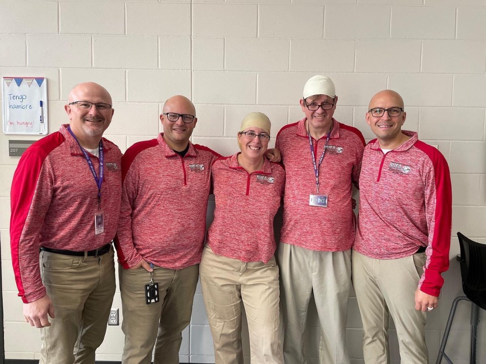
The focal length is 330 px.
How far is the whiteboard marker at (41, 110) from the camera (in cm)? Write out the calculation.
Edge pixels: (41, 100), (41, 123)
Real span across the line of sight: about 16.4 cm
Apparent span = 123 - 100 = 23 px
Distance from the camera = focal length * real span / apparent span = 330 * 16.4 / 23 = 235.3 cm
